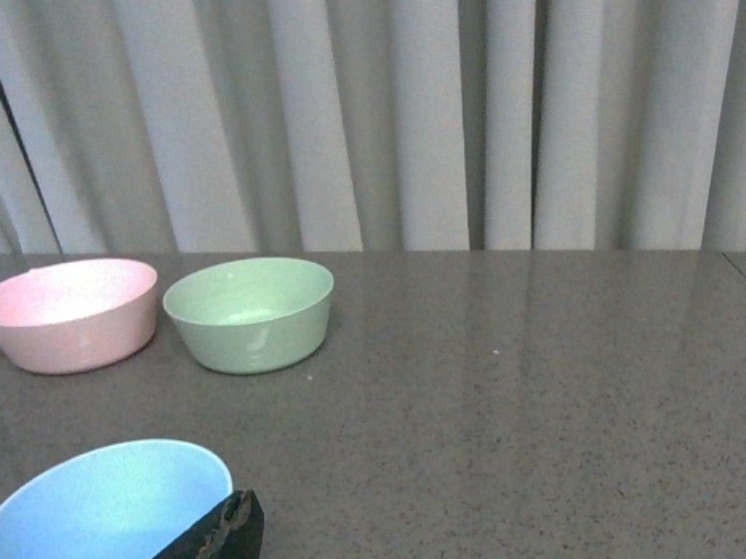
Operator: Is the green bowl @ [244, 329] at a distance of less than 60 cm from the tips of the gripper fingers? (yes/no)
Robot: Yes.
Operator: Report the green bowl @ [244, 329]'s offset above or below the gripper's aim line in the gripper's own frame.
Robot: Down 11.8 cm.
